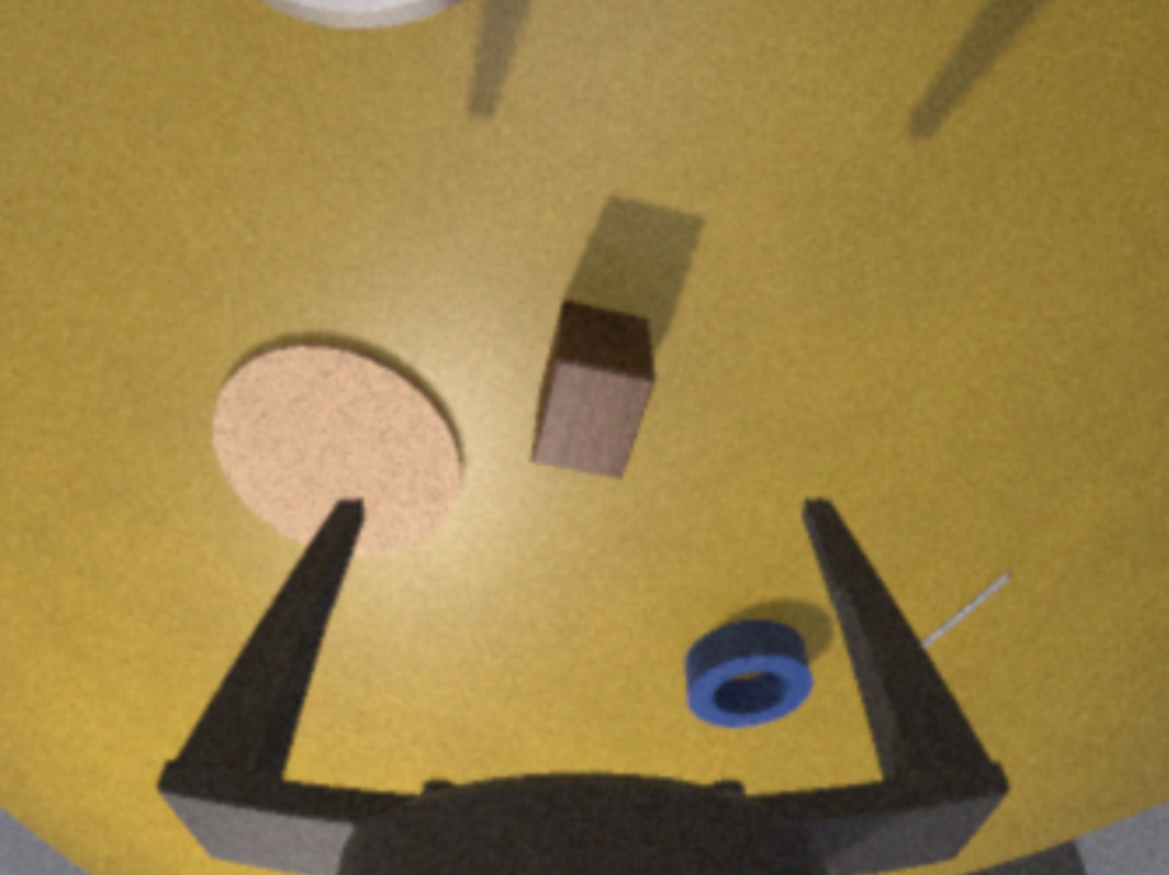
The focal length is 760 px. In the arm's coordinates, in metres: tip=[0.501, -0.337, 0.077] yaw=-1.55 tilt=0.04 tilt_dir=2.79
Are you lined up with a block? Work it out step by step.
Block: at (593, 390)
Spot straight below the gripper: (585, 412)
Error right in the picture ~ 0.002 m
Error up in the picture ~ 0.007 m
Picture right, in the arm's axes = (cos(yaw), sin(yaw)) = (cos(-1.55), sin(-1.55)) = (0.021, -1.000)
Picture up, in the arm's axes = (-sin(yaw), cos(yaw)) = (1.000, 0.021)
Move = error right * picture right + error up * picture up = 0.002 * (0.021, -1.000) + 0.007 * (1.000, 0.021) = (0.007, -0.002) m
Target = tip + move = (0.501, -0.337) + (0.007, -0.002) = (0.508, -0.339) m
Length of the move = sqrt(0.007**2 + (-0.002)**2) = 0.007 m
Lined up (within 0.02 m)? 0.007 < 0.02, so yes
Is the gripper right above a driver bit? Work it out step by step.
Driver bit: at (967, 610)
Spot straight below the gripper: (585, 412)
Error right in the picture ~ 0.163 m
Error up in the picture ~ -0.125 m
Picture right, in the arm's axes = (cos(yaw), sin(yaw)) = (cos(-1.55), sin(-1.55)) = (0.021, -1.000)
Picture up, in the arm's axes = (-sin(yaw), cos(yaw)) = (1.000, 0.021)
Move = error right * picture right + error up * picture up = 0.163 * (0.021, -1.000) + (-0.125) * (1.000, 0.021) = (-0.122, -0.166) m
Target = tip + move = (0.501, -0.337) + (-0.122, -0.166) = (0.379, -0.503) m
Length of the move = sqrt((-0.122)**2 + (-0.166)**2) = 0.206 m
Lined up (within 0.02 m)? 0.206 >= 0.02, so no
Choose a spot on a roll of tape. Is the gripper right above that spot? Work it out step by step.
Roll of tape: at (747, 652)
Spot straight below the gripper: (585, 412)
Error right in the picture ~ 0.061 m
Error up in the picture ~ -0.124 m
Picture right, in the arm's axes = (cos(yaw), sin(yaw)) = (cos(-1.55), sin(-1.55)) = (0.021, -1.000)
Picture up, in the arm's axes = (-sin(yaw), cos(yaw)) = (1.000, 0.021)
Move = error right * picture right + error up * picture up = 0.061 * (0.021, -1.000) + (-0.124) * (1.000, 0.021) = (-0.123, -0.064) m
Target = tip + move = (0.501, -0.337) + (-0.123, -0.064) = (0.378, -0.401) m
Length of the move = sqrt((-0.123)**2 + (-0.064)**2) = 0.139 m
Lined up (within 0.02 m)? 0.139 >= 0.02, so no
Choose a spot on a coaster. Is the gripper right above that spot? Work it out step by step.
Coaster: at (337, 442)
Spot straight below the gripper: (585, 412)
Error right in the picture ~ -0.082 m
Error up in the picture ~ -0.034 m
Picture right, in the arm's axes = (cos(yaw), sin(yaw)) = (cos(-1.55), sin(-1.55)) = (0.021, -1.000)
Picture up, in the arm's axes = (-sin(yaw), cos(yaw)) = (1.000, 0.021)
Move = error right * picture right + error up * picture up = -0.082 * (0.021, -1.000) + (-0.034) * (1.000, 0.021) = (-0.036, 0.081) m
Target = tip + move = (0.501, -0.337) + (-0.036, 0.081) = (0.465, -0.256) m
Length of the move = sqrt((-0.036)**2 + 0.081**2) = 0.089 m
Lined up (within 0.02 m)? 0.089 >= 0.02, so no
